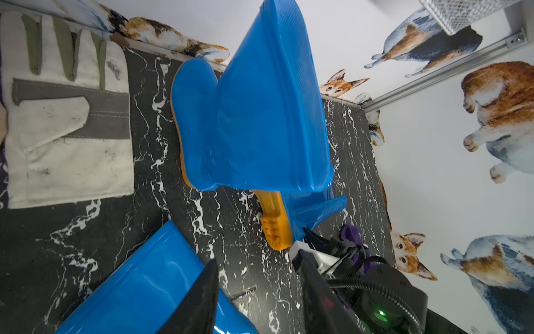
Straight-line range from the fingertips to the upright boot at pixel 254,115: five inches.
